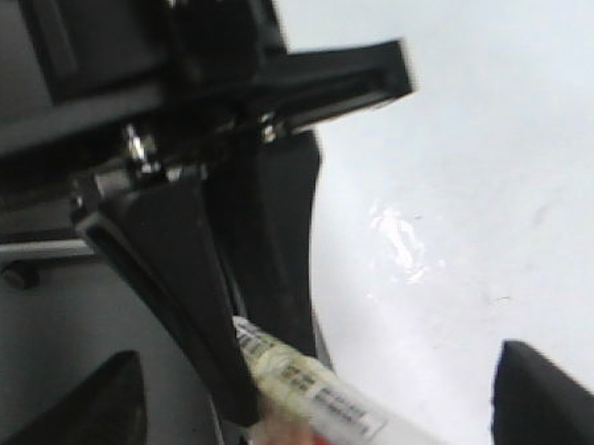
From the jaws, how far left or right is the large glossy pale grey-white whiteboard @ <557, 114> (centimetres)?

right 14.5

Measured only along the gripper's pointing direction, how far away from the fingertips is the large glossy pale grey-white whiteboard @ <557, 114> (centimetres)?

28.9

Tell me the sideways offset of the white cylindrical marker pen @ <359, 425> relative to the end effector. Use centimetres.

right 0.6

Vertical misalignment, gripper frame, to the white cylindrical marker pen @ <359, 425>: how much and which way (centimetres)?

down 0.8

